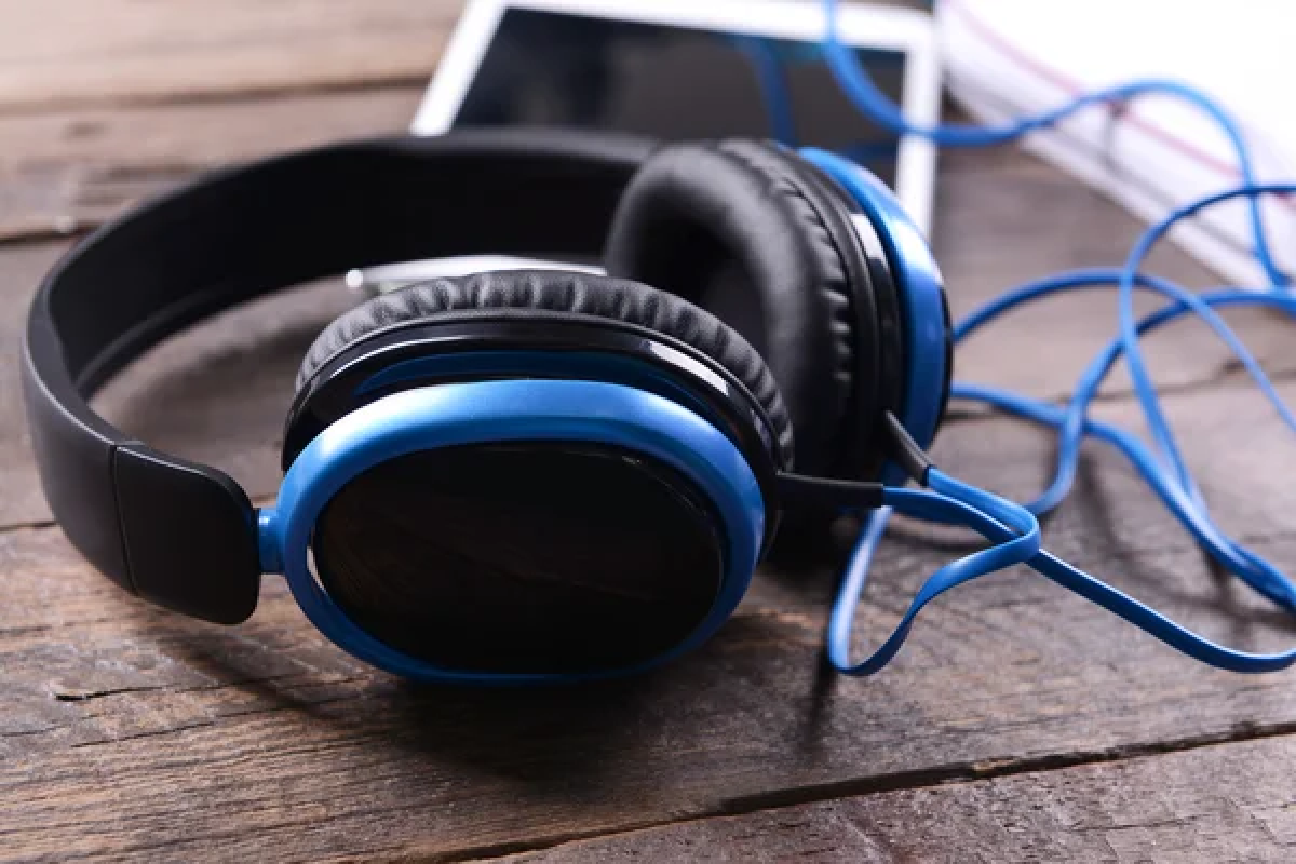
Q1. Along whichever side is longest, how long is the blue ear cup rim @ (506, 424) in cm?
A1. 8.1

Q2. Longest side of the blue headphones @ (504, 389) — how long in cm?
A2. 16.3

Q3. I want the one farther from the camera, the blue ear cup rim @ (506, 424) or the black padded headband.
A3. black padded headband

